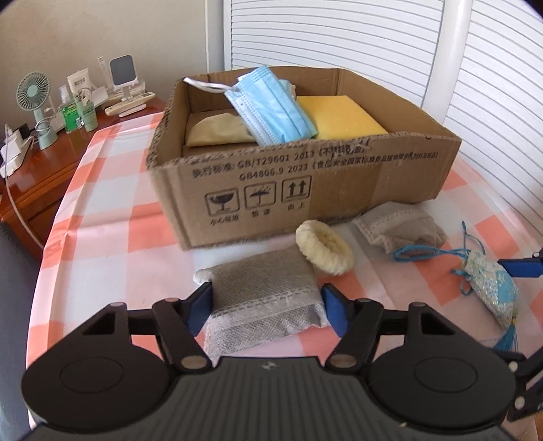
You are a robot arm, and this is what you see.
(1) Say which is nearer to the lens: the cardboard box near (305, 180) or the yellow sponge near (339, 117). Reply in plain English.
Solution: In this photo, of the cardboard box near (305, 180) and the yellow sponge near (339, 117), the one closer to the camera is the cardboard box.
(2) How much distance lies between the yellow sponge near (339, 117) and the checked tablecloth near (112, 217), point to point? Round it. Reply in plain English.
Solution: Taking depth into account, the yellow sponge near (339, 117) and the checked tablecloth near (112, 217) are 24 centimeters apart.
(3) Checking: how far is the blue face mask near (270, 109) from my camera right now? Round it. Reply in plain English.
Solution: The photo places the blue face mask near (270, 109) at a depth of 21 centimeters.
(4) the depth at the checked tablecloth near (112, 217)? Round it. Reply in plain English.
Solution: The distance between the camera and the checked tablecloth near (112, 217) comes out to 20 centimeters.
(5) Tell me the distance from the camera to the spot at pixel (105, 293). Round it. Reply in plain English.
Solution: Along the camera's viewing axis, the spot at pixel (105, 293) is 15 centimeters out.
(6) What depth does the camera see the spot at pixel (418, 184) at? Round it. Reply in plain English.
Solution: The distance between the lens and the spot at pixel (418, 184) is 19 centimeters.
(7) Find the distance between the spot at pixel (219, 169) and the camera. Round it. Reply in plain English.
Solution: The camera is separated from the spot at pixel (219, 169) by 13 centimeters.
